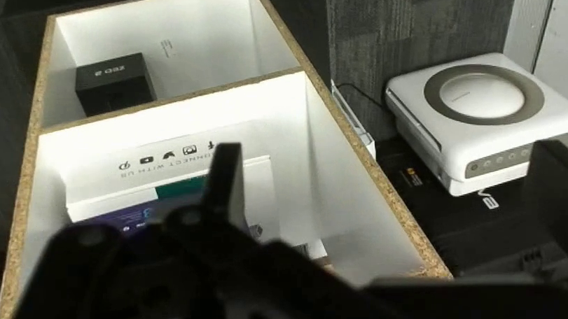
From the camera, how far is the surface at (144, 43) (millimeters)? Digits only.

880

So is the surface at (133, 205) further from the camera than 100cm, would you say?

No.

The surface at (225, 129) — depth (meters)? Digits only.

0.63

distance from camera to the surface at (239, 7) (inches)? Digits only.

35

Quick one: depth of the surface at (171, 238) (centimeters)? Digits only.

11

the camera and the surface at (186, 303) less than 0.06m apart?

No.

